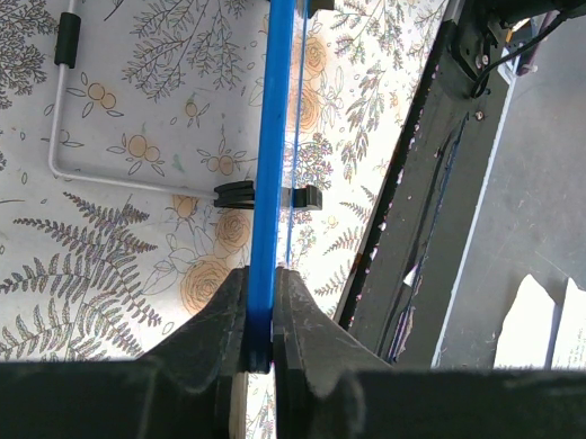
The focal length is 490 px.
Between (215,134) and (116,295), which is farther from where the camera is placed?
(215,134)

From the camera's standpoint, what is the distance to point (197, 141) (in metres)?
0.301

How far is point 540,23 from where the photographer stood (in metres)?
0.588

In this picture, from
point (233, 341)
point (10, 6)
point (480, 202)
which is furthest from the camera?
point (480, 202)

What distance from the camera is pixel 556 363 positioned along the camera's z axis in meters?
0.611

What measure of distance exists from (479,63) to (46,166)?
0.424m

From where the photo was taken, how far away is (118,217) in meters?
0.269

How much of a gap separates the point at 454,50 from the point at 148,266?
36.0 centimetres

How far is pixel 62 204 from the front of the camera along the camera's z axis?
250 millimetres

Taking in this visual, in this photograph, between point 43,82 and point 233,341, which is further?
point 43,82

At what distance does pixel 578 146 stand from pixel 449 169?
31.5 cm

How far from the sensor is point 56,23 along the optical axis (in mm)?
247

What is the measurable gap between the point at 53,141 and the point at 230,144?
10.9 centimetres

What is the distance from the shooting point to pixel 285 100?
0.113 m

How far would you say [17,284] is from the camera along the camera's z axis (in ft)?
0.776

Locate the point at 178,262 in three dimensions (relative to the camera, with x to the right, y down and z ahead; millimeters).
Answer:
(-70, 26, 293)

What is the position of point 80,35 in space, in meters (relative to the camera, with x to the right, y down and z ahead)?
(-0.114, -0.099, 0.254)

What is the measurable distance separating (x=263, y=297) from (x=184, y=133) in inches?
8.13

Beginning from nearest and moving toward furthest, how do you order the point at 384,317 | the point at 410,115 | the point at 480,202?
the point at 384,317
the point at 410,115
the point at 480,202

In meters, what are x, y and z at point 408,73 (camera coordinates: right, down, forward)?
(0.102, -0.130, 0.435)

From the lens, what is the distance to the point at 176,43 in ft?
0.952

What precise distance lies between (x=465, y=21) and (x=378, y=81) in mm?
138
